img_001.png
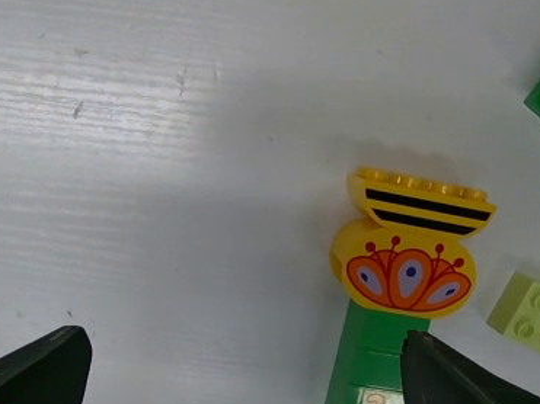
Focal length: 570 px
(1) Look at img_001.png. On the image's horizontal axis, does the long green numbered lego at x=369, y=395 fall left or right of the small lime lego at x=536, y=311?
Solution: left
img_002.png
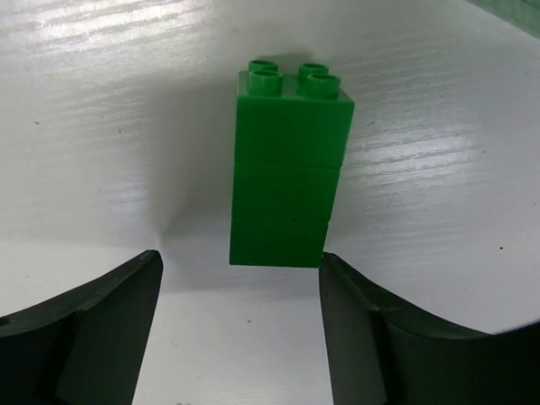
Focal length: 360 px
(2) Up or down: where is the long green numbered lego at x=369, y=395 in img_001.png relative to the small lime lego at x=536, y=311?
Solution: down
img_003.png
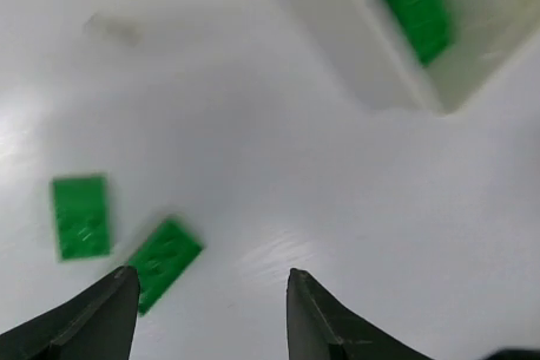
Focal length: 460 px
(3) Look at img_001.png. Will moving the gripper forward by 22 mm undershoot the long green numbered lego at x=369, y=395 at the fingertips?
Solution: yes
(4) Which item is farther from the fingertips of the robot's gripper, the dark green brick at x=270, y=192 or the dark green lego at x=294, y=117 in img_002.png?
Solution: dark green lego
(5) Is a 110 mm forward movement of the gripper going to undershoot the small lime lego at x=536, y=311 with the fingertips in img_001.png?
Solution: no
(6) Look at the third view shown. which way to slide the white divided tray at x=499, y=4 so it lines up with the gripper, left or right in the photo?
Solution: left
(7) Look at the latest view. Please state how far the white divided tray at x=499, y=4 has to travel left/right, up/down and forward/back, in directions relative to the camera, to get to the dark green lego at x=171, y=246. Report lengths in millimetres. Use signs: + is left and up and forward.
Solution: [+205, -150, +23]
